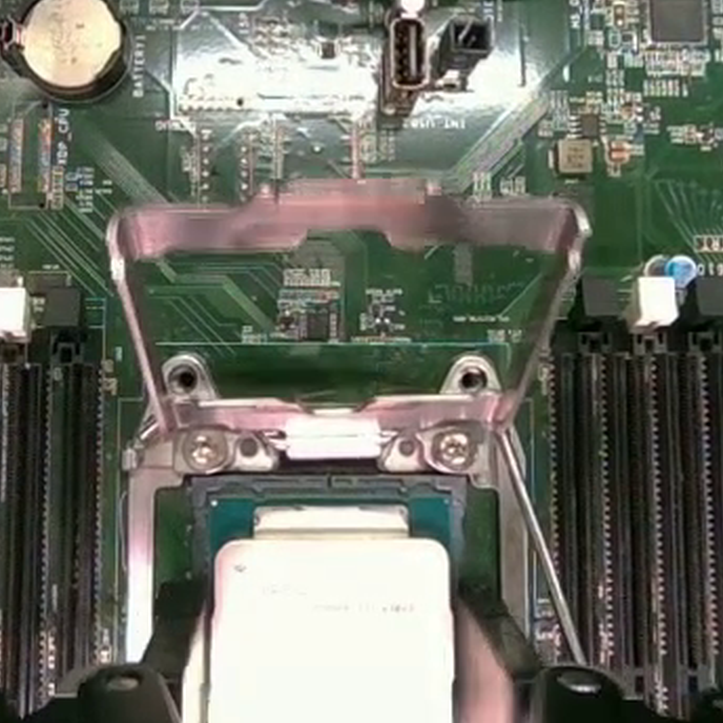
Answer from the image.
The cpu cover sits 7 inches from the camera.
To fit around the coin battery, the fingers should spread 1 inch.
The direct distance between the cpu cover at (343,211) and the thin locking lever at (543,558) works out to 3 inches.
